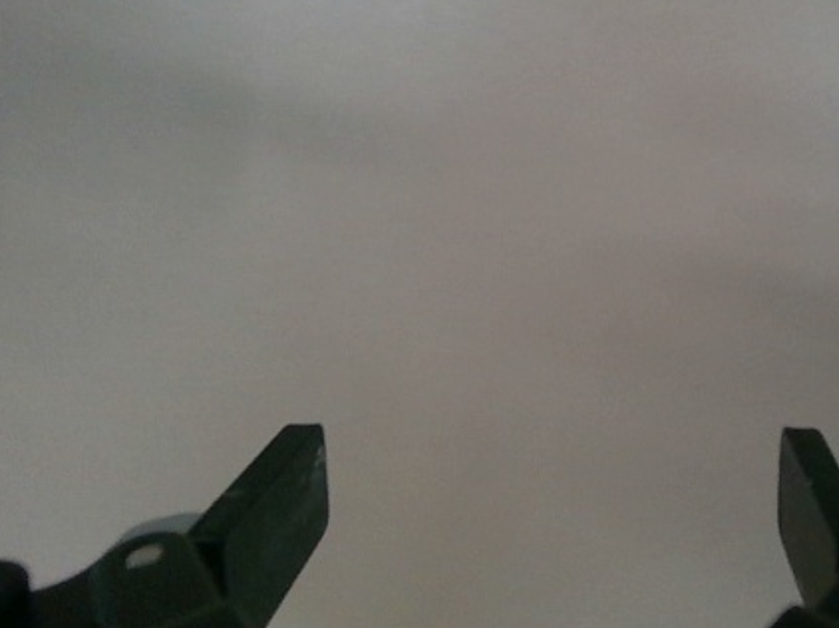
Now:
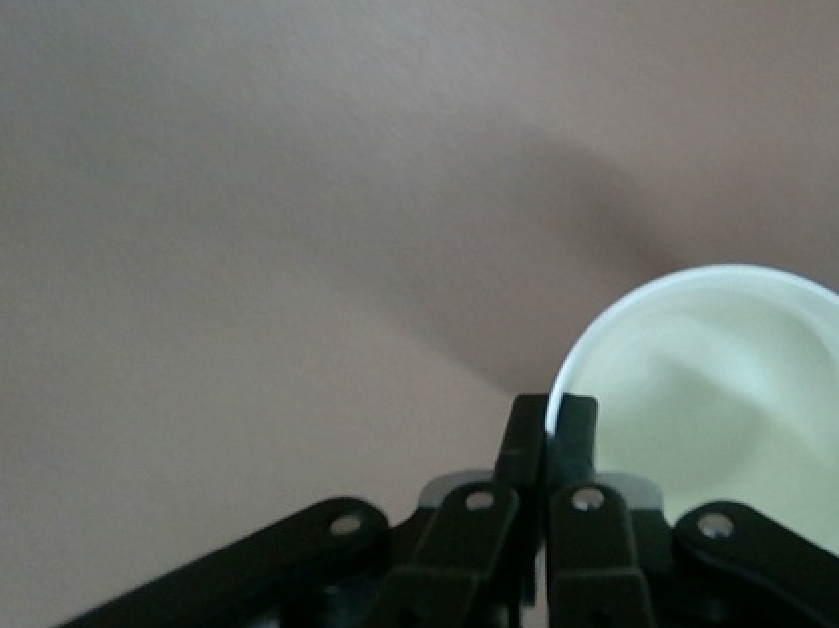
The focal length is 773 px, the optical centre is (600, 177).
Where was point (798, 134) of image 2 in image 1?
out of view
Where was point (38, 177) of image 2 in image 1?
out of view
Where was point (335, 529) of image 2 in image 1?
on the gripper
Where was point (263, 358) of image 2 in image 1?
out of view
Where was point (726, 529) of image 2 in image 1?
on the gripper
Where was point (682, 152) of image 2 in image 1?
out of view
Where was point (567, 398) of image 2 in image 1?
on the gripper
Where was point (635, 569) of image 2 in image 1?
on the gripper
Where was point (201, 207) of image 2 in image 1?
out of view
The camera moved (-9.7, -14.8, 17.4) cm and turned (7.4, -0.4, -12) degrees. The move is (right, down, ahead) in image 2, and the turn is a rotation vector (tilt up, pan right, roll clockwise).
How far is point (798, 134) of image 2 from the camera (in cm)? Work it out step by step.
Same point in image 1: out of view, so can't triangulate
Estimated depth ≈ 23.8 cm
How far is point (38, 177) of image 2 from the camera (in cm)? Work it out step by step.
Same point in image 1: out of view, so can't triangulate
Estimated depth ≈ 24.9 cm
